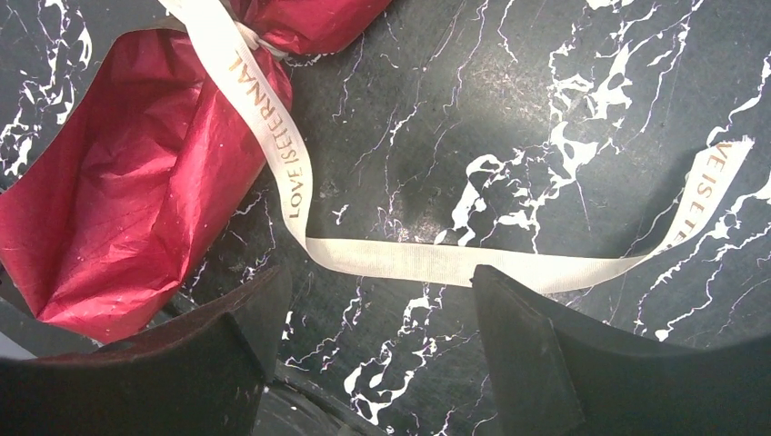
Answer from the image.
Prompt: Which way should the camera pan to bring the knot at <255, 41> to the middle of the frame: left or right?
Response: Left

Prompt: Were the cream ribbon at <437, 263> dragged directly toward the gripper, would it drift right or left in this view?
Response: Left

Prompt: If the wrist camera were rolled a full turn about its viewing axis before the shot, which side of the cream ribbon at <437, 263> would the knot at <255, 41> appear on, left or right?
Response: Left

